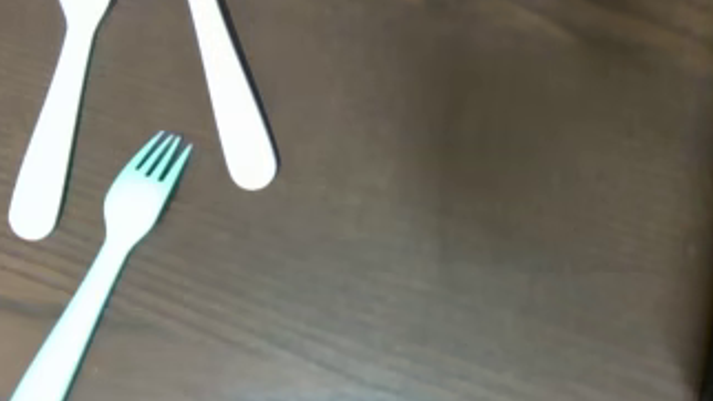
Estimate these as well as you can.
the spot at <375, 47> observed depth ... 0.347 meters
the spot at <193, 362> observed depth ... 0.332 meters
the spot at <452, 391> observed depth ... 0.318 meters
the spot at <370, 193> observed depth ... 0.336 meters
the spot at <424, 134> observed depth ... 0.338 meters
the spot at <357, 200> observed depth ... 0.336 meters
